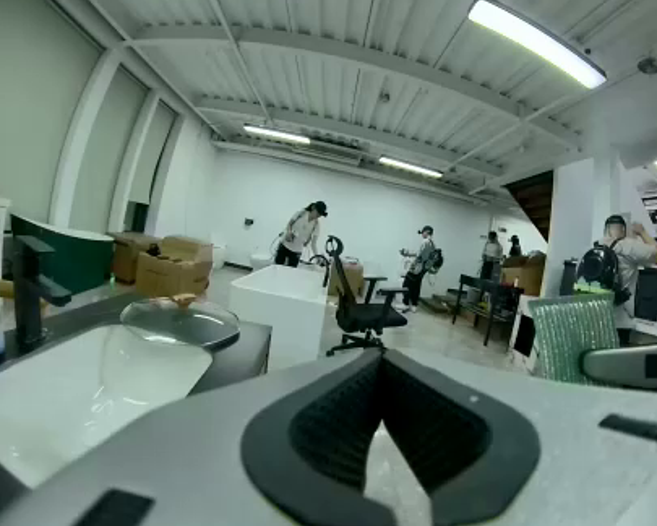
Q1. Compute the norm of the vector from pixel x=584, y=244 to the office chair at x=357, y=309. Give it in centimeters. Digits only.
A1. 340.9

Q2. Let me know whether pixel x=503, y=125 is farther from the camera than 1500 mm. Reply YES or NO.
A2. YES.

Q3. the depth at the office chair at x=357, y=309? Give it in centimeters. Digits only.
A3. 223.1

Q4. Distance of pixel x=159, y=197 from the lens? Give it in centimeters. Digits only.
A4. 391.3

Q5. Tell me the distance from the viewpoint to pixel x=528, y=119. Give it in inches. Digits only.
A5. 72.2

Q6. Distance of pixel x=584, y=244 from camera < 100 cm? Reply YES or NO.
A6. NO.

